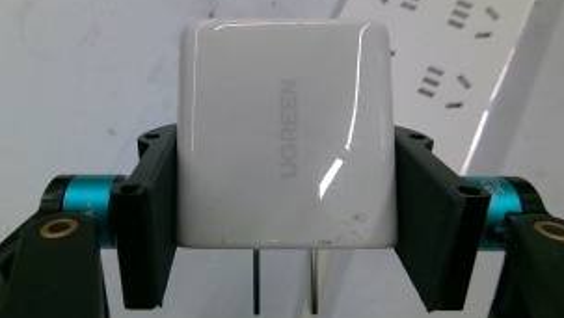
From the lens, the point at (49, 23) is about 24.4 centimetres away.
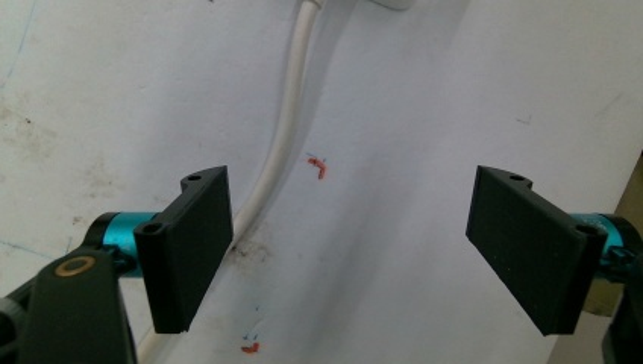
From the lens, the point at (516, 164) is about 15.9 centimetres away.
